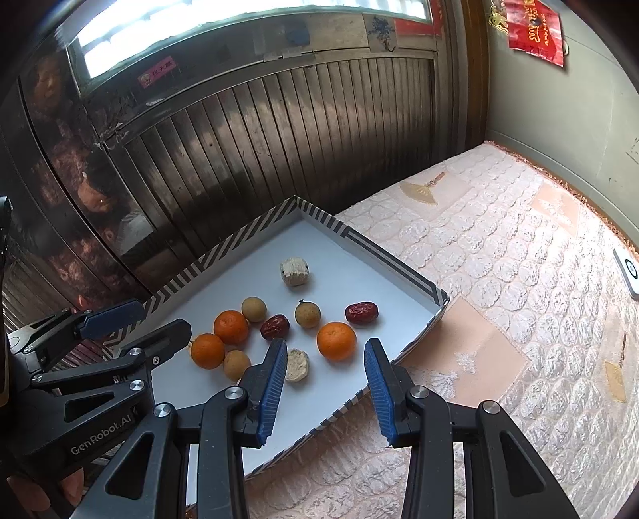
Measuring horizontal pixel position from the image's left edge, is the mandarin at (207, 350) nearer to that edge than the red date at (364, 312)? Answer in JSON.
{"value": "yes"}
If the mandarin at (207, 350) started tipping sideways toward the red date, which side of the mandarin at (207, 350), left or right as the camera sees it, would need a brace? Answer in JSON.
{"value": "right"}
